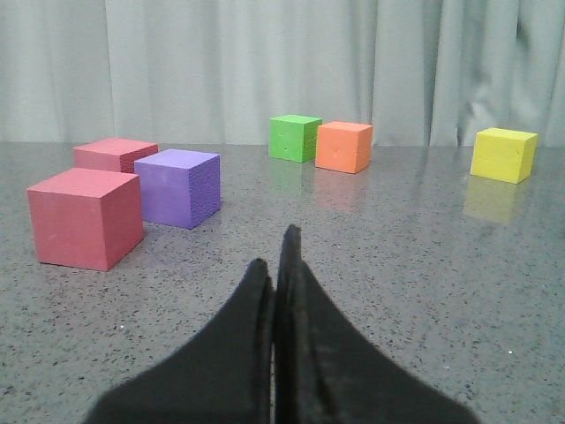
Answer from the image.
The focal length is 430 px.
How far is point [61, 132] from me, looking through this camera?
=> 733 millimetres
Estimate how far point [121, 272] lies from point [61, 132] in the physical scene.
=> 499 millimetres
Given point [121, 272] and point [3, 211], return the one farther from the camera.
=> point [3, 211]
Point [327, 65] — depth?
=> 726 millimetres
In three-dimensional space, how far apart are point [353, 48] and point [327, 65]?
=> 52 millimetres
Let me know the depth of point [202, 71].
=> 716 millimetres
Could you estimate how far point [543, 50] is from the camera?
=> 747 millimetres
